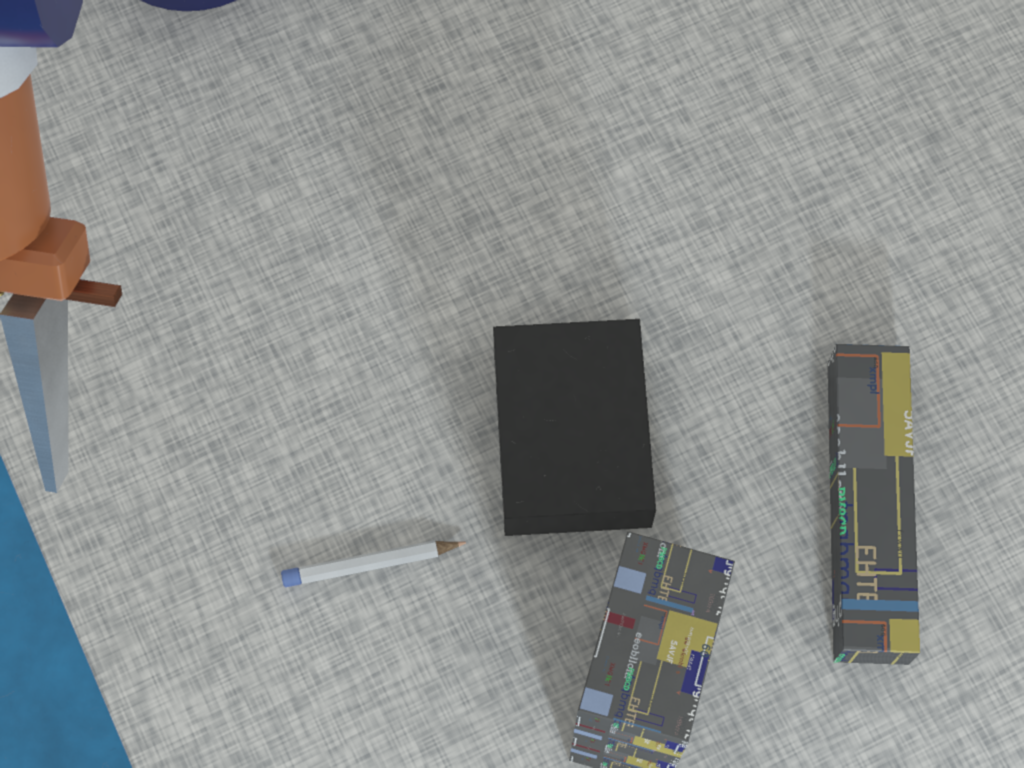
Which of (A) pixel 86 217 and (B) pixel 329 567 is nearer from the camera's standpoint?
(B) pixel 329 567

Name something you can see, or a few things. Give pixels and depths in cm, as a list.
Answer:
- pencil (366, 562): 123.5 cm

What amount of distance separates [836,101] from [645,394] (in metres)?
0.27

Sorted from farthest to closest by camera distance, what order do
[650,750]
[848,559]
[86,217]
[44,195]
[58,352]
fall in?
[86,217] > [848,559] > [650,750] > [58,352] > [44,195]

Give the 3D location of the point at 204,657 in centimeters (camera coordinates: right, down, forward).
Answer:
(-19.0, 16.9, 122.5)

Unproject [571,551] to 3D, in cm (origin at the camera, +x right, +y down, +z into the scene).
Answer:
(3.7, 10.5, 124.7)

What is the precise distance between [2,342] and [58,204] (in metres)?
0.10

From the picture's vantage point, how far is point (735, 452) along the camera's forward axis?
1.27 meters

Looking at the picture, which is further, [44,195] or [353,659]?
[353,659]

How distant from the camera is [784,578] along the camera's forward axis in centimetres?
124.2

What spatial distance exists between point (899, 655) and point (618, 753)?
7.56 inches

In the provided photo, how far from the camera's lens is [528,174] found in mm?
1333

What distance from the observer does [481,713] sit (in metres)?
1.21

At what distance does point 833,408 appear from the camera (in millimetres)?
1256

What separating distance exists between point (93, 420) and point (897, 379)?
51.2 centimetres

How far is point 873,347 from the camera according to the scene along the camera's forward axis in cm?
125.2

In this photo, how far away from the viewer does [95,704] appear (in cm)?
201.3

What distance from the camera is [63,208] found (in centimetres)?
132.5
